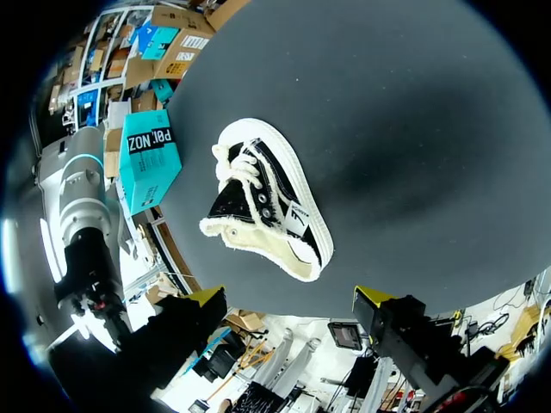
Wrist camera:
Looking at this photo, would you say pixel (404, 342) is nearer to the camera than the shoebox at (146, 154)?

Yes.

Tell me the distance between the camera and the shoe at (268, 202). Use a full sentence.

In this image, the depth of the shoe at (268, 202) is roughly 8.1 inches.

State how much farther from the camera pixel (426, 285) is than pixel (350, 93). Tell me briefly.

The extra depth of pixel (426, 285) over pixel (350, 93) is 1.1 inches.

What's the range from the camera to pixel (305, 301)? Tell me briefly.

By my estimate, pixel (305, 301) is 13.8 inches from the camera.

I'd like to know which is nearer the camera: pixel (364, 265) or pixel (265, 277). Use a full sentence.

Of the two, pixel (364, 265) and pixel (265, 277), the one nearest the camera is pixel (364, 265).

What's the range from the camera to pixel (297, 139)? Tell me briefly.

Pixel (297, 139) is at a depth of 9.3 inches.

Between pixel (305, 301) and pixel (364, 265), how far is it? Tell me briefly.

The distance of pixel (364, 265) from pixel (305, 301) is about 6.5 inches.

